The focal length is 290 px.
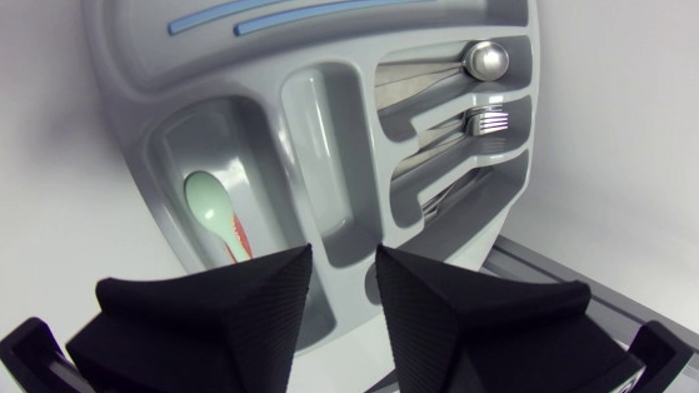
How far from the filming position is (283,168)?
5.22 inches

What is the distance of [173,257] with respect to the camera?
0.488 ft

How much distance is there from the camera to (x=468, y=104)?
23.4cm

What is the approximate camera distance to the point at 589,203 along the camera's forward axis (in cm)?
47.3

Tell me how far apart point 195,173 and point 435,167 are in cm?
19.9

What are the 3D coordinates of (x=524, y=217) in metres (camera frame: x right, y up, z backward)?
(0.472, -0.063, -0.665)

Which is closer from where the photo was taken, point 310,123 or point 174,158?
point 174,158

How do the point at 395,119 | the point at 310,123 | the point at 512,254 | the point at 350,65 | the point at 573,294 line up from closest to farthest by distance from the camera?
the point at 573,294
the point at 350,65
the point at 310,123
the point at 395,119
the point at 512,254

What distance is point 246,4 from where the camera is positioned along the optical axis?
0.121m

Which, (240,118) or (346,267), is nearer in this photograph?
(240,118)

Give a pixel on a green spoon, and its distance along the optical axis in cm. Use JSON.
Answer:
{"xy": [213, 210], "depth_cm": 14.7}

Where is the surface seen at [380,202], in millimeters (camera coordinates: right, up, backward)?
(19, -4, -173)

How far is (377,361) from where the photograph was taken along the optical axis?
1.178 ft

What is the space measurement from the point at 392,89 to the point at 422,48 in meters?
0.049

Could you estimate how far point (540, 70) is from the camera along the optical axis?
0.431 meters

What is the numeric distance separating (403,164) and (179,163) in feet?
0.563

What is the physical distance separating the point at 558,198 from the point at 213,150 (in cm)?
70.2

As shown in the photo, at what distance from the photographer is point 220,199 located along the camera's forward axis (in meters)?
0.149
